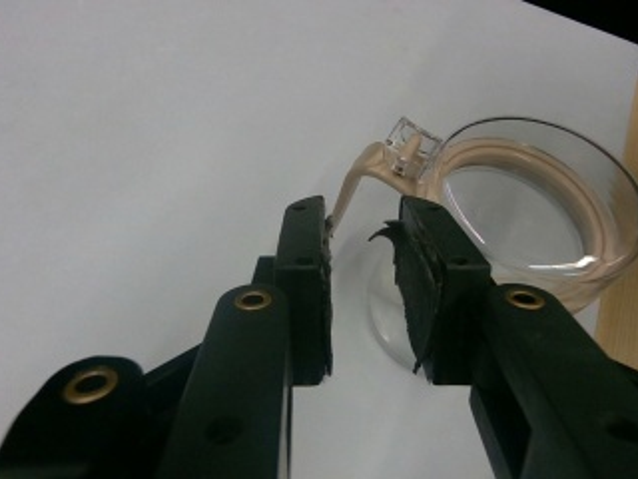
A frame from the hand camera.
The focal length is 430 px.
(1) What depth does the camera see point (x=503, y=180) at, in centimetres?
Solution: 18.0
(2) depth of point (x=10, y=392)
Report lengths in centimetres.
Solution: 19.1
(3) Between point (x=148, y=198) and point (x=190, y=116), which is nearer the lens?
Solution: point (x=148, y=198)
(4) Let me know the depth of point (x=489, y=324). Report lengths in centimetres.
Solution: 7.3
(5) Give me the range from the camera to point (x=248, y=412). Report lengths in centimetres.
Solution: 5.3
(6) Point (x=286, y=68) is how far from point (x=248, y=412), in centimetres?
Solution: 31.7
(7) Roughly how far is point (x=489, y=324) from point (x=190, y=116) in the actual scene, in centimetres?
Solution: 26.6
